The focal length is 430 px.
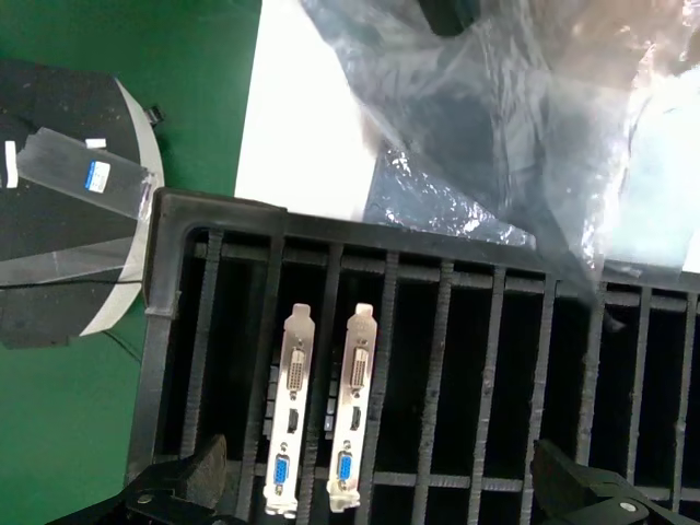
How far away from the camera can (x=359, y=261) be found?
28.7cm

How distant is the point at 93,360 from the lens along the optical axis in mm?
1015

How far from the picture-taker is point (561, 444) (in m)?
0.319

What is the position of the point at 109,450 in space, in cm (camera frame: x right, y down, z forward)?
(-58.3, 44.4, 102.0)

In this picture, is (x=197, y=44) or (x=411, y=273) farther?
(x=197, y=44)

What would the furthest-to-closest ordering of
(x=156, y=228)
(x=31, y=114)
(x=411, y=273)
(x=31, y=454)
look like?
(x=31, y=454)
(x=31, y=114)
(x=411, y=273)
(x=156, y=228)

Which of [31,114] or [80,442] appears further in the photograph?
[80,442]

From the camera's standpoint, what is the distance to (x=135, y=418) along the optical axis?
0.246 meters

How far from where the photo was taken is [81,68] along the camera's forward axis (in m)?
1.014

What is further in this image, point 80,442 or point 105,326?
point 80,442

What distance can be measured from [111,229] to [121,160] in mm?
131

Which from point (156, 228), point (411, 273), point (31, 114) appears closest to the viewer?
point (156, 228)

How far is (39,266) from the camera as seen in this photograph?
2.544 ft

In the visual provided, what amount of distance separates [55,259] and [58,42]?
1.931ft

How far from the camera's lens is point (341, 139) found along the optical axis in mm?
415

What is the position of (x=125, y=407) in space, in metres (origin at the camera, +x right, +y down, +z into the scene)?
(-0.546, 0.342, 1.023)

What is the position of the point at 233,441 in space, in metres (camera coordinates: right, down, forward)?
(-0.085, 0.126, 0.305)

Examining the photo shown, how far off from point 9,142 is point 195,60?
0.461 m

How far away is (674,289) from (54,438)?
123.5cm

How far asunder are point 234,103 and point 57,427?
2.918ft

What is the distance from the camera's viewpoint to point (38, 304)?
0.776m

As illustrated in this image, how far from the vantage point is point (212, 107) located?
1056mm

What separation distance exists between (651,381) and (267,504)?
30.3 cm
